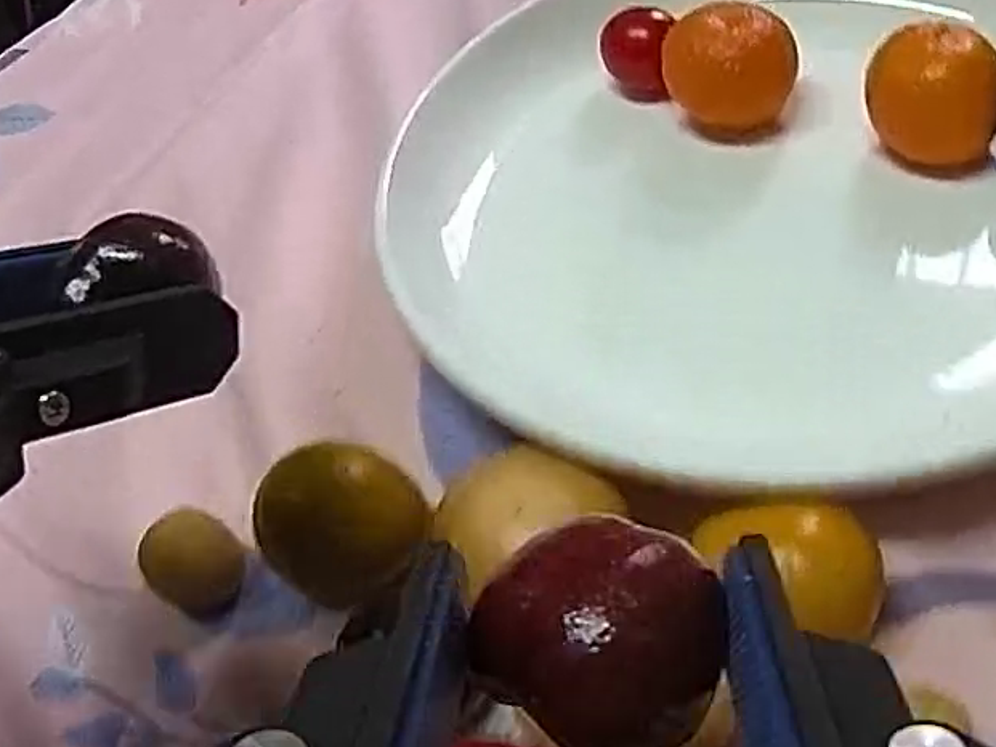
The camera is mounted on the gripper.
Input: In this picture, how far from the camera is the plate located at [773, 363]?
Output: 25.9 cm
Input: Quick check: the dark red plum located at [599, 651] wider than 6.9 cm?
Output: No
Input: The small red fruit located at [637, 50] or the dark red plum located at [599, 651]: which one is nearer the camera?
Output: The dark red plum
